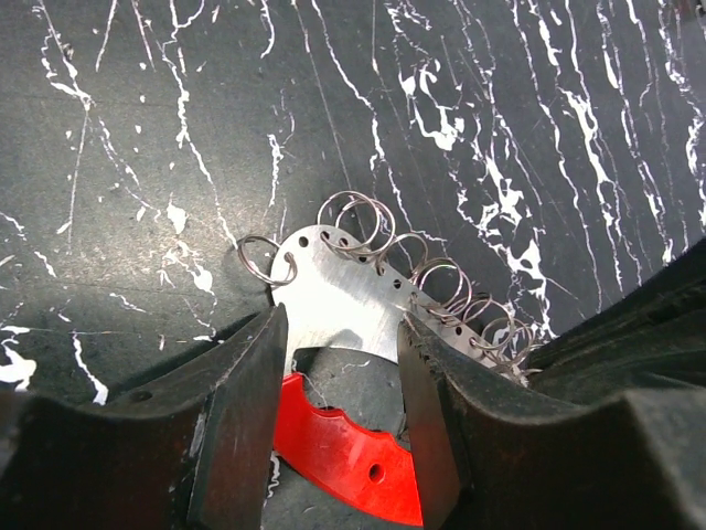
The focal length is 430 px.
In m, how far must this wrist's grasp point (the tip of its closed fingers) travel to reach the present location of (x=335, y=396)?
0.034

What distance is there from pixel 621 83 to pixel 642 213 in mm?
95

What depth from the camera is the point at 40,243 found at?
122 millimetres

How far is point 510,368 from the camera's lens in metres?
0.213

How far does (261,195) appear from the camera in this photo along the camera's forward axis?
15.8cm

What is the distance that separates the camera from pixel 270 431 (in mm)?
120

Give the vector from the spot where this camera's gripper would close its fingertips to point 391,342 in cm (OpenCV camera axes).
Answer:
(2.1, 1.2, 3.1)

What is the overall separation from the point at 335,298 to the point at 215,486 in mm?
103

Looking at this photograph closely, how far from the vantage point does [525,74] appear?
249 mm

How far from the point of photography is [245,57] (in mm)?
160

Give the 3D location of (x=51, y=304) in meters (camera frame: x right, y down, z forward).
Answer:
(-0.083, 0.010, 0.121)

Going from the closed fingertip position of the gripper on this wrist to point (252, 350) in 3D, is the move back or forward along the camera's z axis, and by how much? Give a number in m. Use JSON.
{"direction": "back", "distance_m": 0.045}

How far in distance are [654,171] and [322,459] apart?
1.065 feet

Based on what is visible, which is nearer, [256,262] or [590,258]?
[256,262]

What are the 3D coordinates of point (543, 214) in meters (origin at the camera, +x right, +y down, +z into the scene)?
(0.112, -0.030, 0.243)

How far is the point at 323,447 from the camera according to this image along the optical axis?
154 millimetres

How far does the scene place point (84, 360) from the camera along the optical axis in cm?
12.4

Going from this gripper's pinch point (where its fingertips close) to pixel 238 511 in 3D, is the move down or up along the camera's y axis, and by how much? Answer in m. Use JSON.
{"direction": "down", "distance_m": 0.029}

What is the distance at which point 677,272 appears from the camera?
134mm

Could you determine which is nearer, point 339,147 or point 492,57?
point 339,147

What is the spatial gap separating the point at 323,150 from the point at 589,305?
7.48 inches

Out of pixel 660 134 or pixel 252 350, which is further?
pixel 660 134

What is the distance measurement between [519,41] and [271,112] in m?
0.171

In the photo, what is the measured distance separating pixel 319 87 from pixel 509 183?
116 millimetres

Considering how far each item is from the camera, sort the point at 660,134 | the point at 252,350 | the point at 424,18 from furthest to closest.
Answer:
1. the point at 660,134
2. the point at 424,18
3. the point at 252,350

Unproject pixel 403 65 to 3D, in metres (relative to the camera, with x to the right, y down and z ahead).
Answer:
(0.027, -0.094, 0.200)

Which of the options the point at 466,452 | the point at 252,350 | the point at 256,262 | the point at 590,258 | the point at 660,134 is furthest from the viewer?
the point at 660,134
